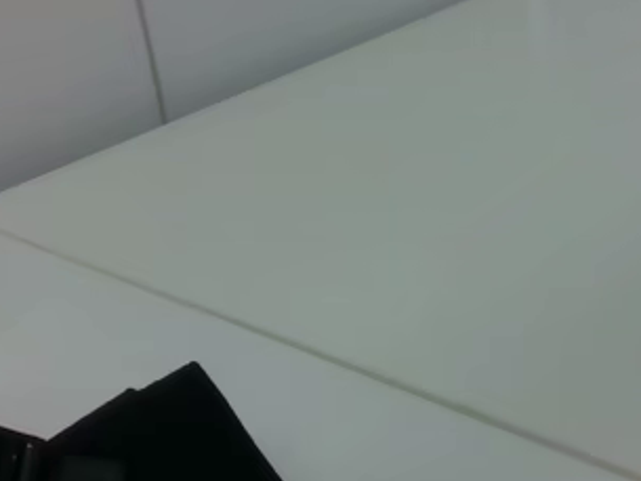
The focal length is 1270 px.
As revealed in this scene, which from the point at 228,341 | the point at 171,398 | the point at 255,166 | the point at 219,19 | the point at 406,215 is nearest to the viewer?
the point at 171,398

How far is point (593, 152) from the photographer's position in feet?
2.344

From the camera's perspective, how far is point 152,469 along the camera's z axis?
1.492ft

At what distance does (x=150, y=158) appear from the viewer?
32.11 inches

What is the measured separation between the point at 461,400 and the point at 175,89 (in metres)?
0.473

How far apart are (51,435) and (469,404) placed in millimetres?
170

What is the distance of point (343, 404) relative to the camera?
508 mm

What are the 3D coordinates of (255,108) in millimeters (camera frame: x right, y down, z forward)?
(-45, -92, 882)

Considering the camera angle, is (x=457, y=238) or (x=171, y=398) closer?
(x=171, y=398)

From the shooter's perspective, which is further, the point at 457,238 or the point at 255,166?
the point at 255,166

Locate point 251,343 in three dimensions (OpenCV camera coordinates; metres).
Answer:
(-0.031, 0.046, 0.567)

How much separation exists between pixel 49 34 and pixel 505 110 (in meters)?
0.300

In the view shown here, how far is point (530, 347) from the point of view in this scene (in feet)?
1.724

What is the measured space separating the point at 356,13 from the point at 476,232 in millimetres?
404

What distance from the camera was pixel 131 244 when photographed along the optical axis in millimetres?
692

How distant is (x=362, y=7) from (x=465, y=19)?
84 mm

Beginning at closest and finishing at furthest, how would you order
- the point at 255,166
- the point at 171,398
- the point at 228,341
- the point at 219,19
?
the point at 171,398 → the point at 228,341 → the point at 255,166 → the point at 219,19

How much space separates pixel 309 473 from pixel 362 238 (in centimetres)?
20.7

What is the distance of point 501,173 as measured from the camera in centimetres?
70.5

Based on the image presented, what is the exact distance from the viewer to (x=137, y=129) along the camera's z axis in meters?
0.898

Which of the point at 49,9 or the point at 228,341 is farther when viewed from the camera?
the point at 49,9

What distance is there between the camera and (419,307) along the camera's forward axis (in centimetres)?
57.4

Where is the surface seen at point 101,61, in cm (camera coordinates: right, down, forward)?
(-14.8, -12.1, 86.6)
